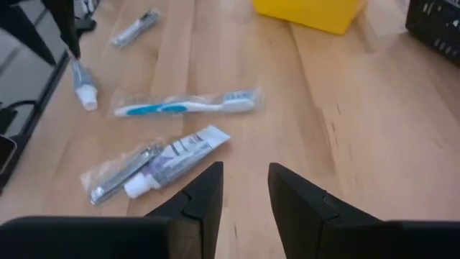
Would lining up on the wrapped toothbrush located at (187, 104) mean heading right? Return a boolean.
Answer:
False
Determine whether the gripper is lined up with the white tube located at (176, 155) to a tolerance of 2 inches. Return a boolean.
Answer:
False
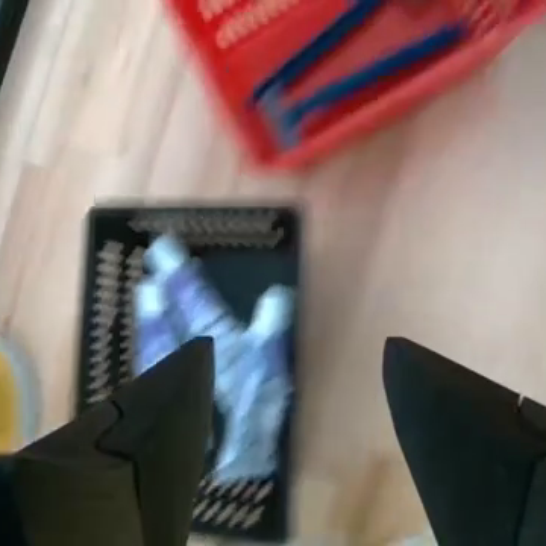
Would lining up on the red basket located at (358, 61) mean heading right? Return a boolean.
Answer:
True
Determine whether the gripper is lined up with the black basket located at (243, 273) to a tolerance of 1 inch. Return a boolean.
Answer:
False
